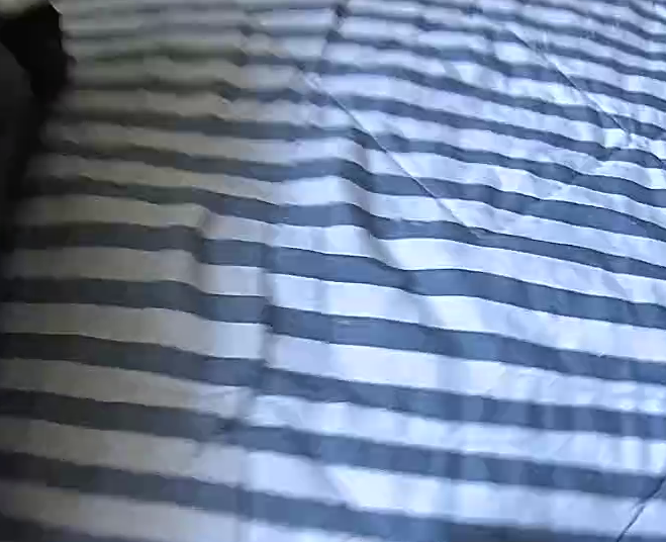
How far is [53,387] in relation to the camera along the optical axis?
0.211m

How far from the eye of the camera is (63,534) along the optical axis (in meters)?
0.185

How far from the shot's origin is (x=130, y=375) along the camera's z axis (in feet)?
0.694

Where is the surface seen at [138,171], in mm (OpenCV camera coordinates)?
(-84, -45, 256)

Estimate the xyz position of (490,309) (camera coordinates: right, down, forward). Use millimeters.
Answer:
(57, 14, 219)

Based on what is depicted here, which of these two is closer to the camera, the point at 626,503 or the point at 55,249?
the point at 626,503

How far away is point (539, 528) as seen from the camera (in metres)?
0.180

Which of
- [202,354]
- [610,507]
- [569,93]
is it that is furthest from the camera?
[569,93]

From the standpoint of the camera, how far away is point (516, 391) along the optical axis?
0.204m

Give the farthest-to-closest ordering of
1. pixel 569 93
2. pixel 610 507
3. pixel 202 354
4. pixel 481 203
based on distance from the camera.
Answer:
1. pixel 569 93
2. pixel 481 203
3. pixel 202 354
4. pixel 610 507

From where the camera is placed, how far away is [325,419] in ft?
0.660

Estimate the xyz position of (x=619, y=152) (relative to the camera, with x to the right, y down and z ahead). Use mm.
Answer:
(126, -60, 261)

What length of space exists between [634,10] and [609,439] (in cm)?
26.8

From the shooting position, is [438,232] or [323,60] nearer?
[438,232]

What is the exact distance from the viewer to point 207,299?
0.733 ft

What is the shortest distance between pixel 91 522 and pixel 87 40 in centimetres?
24.9

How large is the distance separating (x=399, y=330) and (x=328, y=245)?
4.3 centimetres

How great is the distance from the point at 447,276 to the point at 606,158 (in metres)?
0.101

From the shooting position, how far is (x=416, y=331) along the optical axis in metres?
0.216

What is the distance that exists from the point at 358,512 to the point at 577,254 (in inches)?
5.13

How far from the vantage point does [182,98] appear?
279 mm

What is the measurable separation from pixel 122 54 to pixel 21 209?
0.101 m

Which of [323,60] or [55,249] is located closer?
[55,249]
